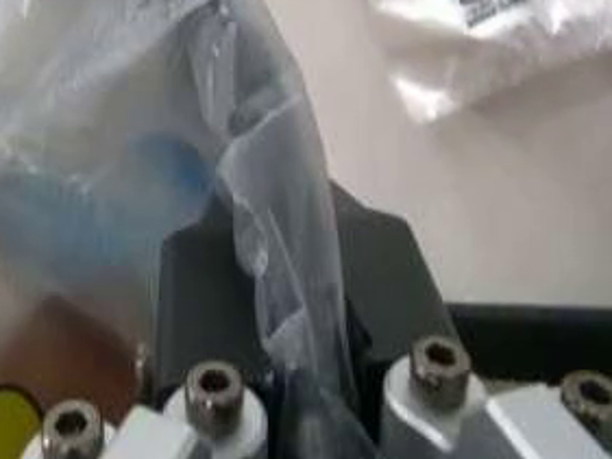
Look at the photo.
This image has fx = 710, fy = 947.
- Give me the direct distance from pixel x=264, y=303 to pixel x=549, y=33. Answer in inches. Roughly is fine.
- Looks like 14 in.
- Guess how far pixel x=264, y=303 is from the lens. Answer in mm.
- The camera is 109 mm from pixel x=264, y=303.
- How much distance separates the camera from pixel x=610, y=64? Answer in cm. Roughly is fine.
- It's roughly 43 cm from the lens.
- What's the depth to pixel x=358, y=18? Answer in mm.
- 484 mm from the camera.
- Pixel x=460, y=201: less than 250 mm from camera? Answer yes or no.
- no
